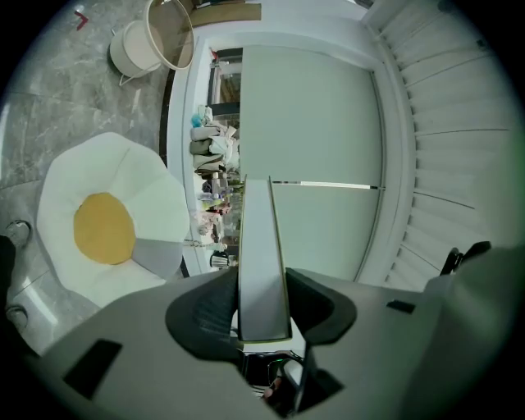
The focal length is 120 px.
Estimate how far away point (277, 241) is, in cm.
10.7
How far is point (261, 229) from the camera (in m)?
0.11
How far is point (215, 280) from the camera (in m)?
0.07
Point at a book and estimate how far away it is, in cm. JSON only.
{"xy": [262, 262], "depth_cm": 9.6}
